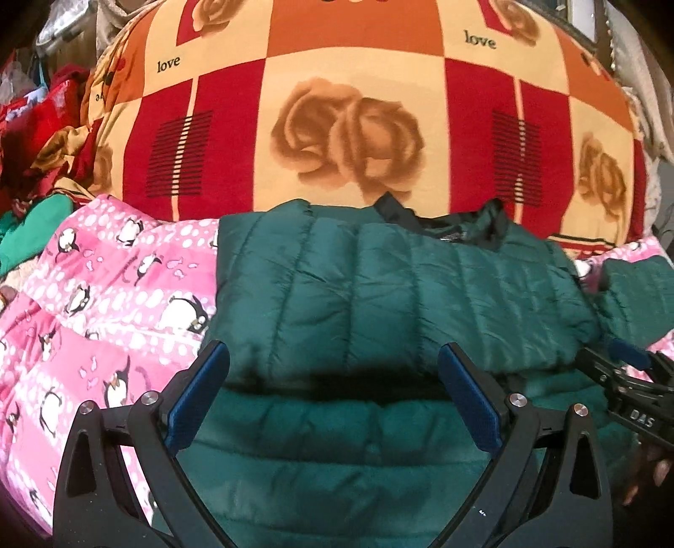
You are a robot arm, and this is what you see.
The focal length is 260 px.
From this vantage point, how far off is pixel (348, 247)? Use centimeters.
The depth is 22.2 cm.
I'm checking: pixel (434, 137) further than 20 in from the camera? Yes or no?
no
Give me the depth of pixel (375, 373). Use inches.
Close to 5.9 in.
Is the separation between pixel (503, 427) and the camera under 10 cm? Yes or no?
yes
